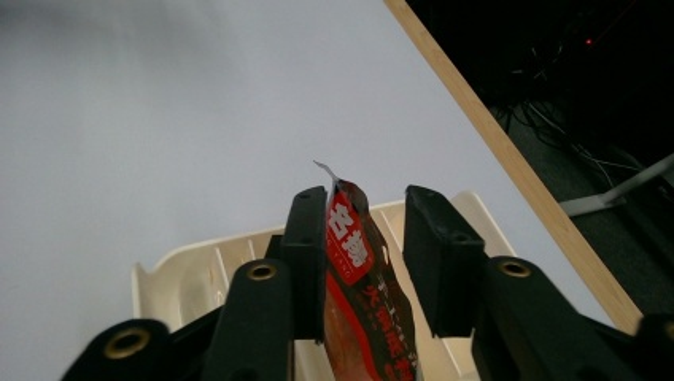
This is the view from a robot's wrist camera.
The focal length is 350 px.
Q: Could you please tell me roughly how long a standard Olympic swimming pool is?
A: A standard Olympic swimming pool is 50 metres long.
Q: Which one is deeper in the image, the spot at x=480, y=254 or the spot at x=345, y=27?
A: The spot at x=345, y=27 is deeper.
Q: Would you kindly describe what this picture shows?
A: A black two-fingered gripper is positioned around a wrapped packet in a cream tray on a pale table with a wooden edge, with cables on the dark floor beyond.
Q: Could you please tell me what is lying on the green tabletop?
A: The tabletop is actually white or pale grey rather than green, and a cream tray holding a packet is on it.
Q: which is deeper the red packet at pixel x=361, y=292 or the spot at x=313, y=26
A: Looks like the spot at x=313, y=26.
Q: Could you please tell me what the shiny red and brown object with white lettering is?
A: It appears to be a packaged food item in a plastic wrapper.
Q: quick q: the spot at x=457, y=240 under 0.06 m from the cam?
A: No
